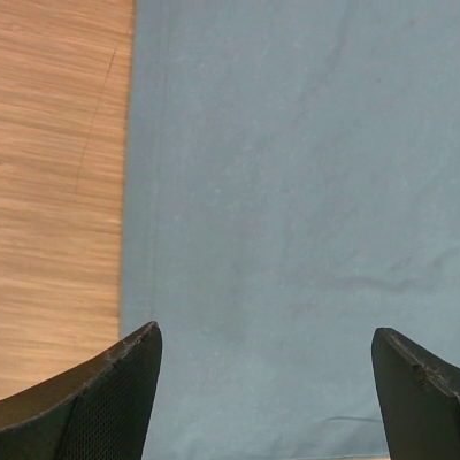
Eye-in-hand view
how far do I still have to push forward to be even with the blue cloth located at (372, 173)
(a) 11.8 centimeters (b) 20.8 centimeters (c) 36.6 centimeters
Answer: b
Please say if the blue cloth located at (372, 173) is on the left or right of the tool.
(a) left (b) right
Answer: b
